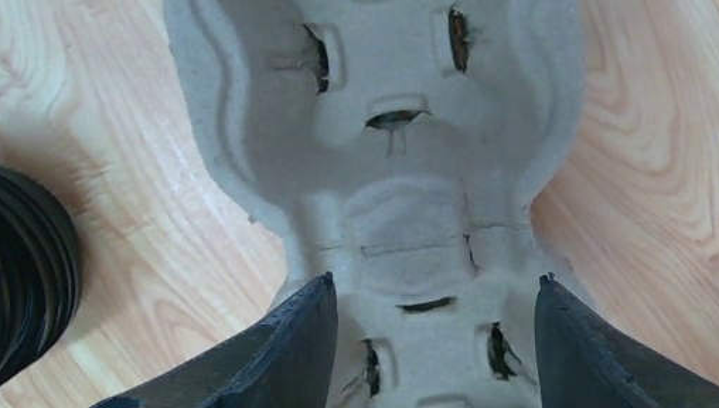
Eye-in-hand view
(1) depth check: pixel (x=641, y=285) beyond pixel (x=263, y=167)?
Solution: Yes
(2) Please report the distance between the lens and pixel (x=514, y=387).
Solution: The distance from the camera to pixel (x=514, y=387) is 213 mm.
(3) Guess how far pixel (x=3, y=230) is from the lens.
Solution: Measured from the camera, pixel (x=3, y=230) is 231 mm away.
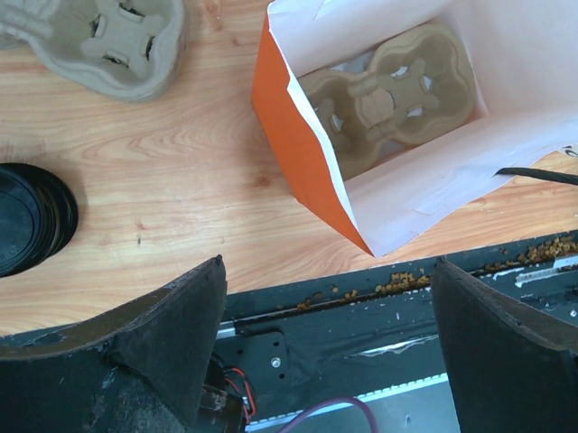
(4) depth check: pixel (x=366, y=347) beyond pixel (x=517, y=21)?
Solution: Yes
(5) Please report the distance between the lens and pixel (x=363, y=132).
Solution: The distance from the camera to pixel (x=363, y=132) is 384 mm.
(6) Guess how far pixel (x=153, y=29) is from the lens.
Solution: Measured from the camera, pixel (x=153, y=29) is 358 mm away.
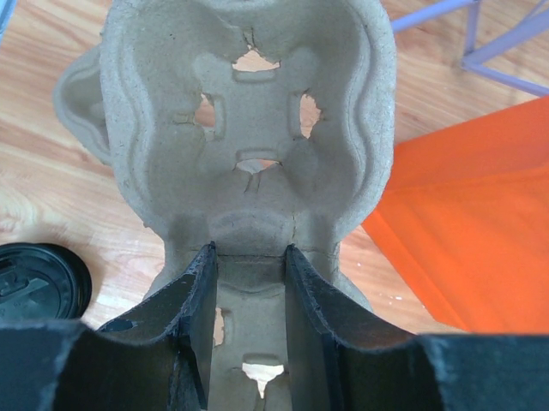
(7) depth check: pixel (x=129, y=271) beyond pixel (x=292, y=232)?
Solution: Yes
(8) Please report the distance between the lens and pixel (x=487, y=167).
Solution: The distance from the camera to pixel (x=487, y=167) is 262 mm.
(9) Guess how far pixel (x=362, y=312) is from the lens.
Solution: Measured from the camera, pixel (x=362, y=312) is 84 mm away.
